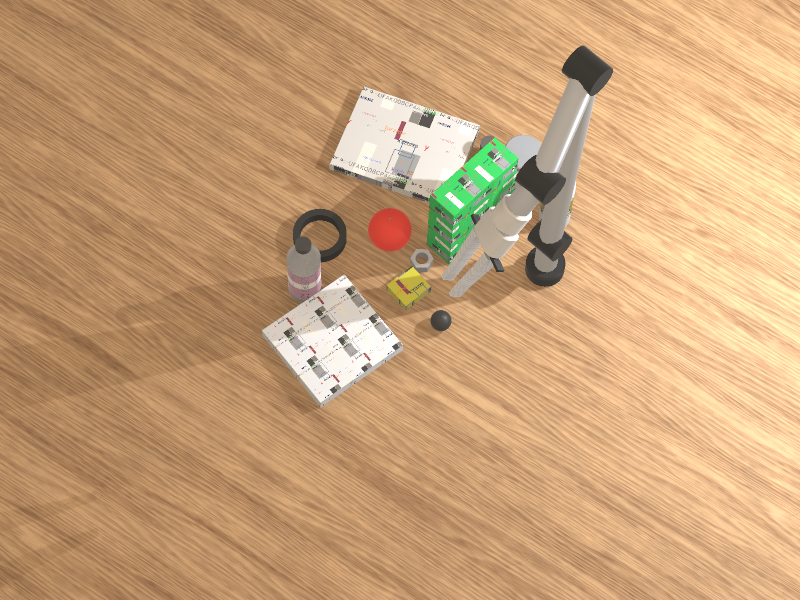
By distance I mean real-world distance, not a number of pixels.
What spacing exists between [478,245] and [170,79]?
0.916m

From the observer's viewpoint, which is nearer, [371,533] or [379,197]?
[371,533]

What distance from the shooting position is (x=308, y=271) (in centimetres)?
435.1

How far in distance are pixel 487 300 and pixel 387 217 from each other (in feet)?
0.806

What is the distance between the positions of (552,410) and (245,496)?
1.933ft

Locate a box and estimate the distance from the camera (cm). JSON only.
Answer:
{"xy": [469, 197], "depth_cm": 433.9}

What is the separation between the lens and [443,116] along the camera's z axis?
4.618 meters

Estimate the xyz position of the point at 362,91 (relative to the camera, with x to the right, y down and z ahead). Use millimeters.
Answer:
(-73, -408, 4638)

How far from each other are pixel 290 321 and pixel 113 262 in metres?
0.364

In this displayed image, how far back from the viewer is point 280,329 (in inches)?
174.03

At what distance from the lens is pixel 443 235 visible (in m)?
4.428

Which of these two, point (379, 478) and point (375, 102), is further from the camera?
point (375, 102)

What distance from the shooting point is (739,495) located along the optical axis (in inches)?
170.41

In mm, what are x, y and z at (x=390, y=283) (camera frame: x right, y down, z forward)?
(-18, -31, 4466)

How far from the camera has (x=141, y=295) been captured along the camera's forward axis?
4.471 m

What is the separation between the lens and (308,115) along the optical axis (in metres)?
4.639

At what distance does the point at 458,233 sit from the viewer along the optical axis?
4.416m
